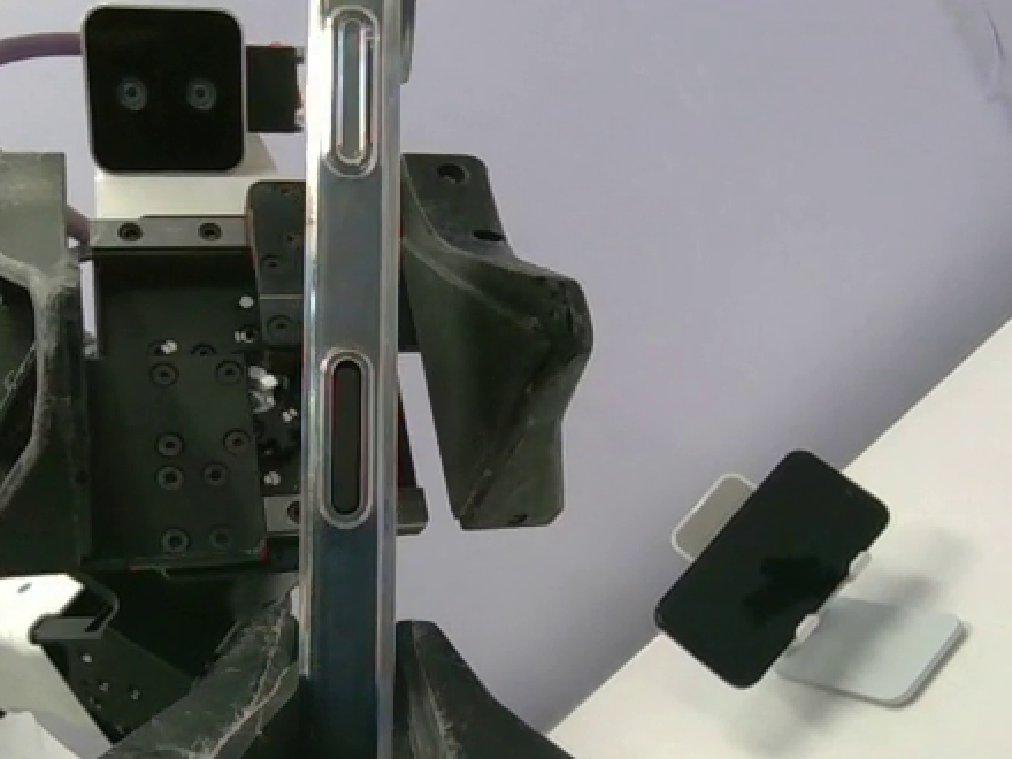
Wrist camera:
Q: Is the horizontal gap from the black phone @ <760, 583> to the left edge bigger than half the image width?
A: yes
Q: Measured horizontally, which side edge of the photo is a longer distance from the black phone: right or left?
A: left
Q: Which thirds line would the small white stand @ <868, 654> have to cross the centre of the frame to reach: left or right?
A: left
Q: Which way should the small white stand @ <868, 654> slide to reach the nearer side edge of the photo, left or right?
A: right
